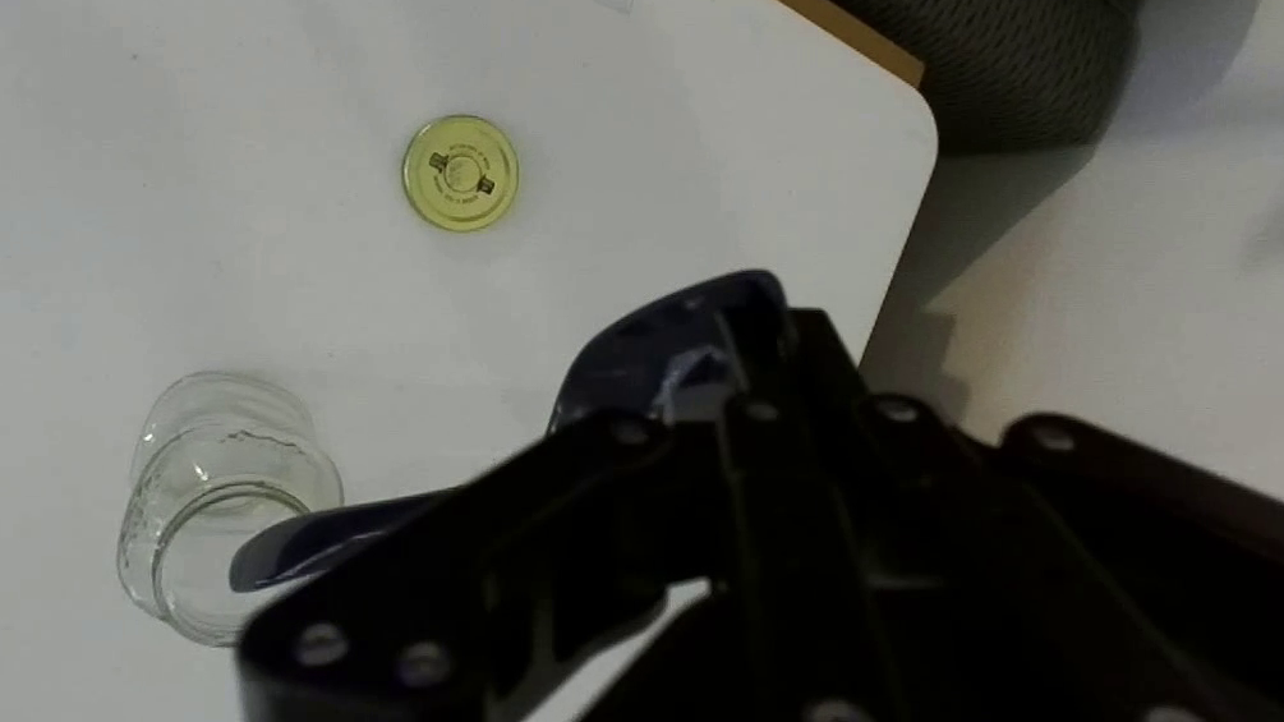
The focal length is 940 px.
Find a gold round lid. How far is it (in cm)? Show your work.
Pixel: (463, 157)
Opposite edges: (403, 173), (518, 173)
Apparent size = 518 - 403 = 115 px
True size ≈ 6.6 cm
Depth = focal length * true size / apparent size = 940 * 6.6 / 115 = 53.9 cm
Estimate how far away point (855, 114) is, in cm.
65.7
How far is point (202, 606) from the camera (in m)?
0.342
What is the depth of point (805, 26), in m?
0.633
